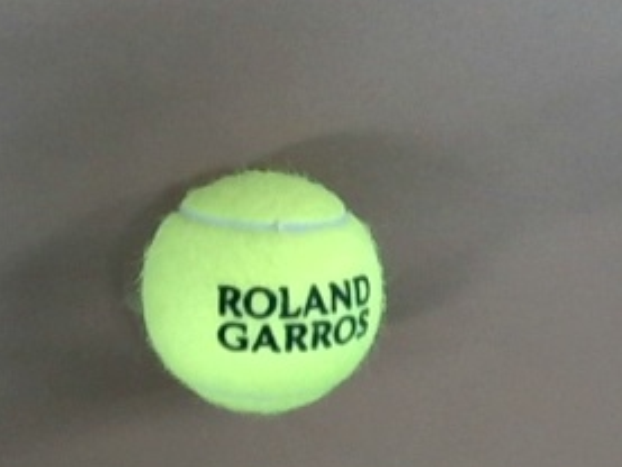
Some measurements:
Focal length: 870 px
Measured from the camera, point 10,301 is 11 in away.
When point 252,284 and point 286,120 are compared by distance to the camera, the closer is point 252,284.
Comparing point 122,111 and point 616,371, the more distant object is point 616,371.
The depth of point 311,385 is 9 in.
The actual distance between point 113,297 and point 286,120 is close to 3 in.
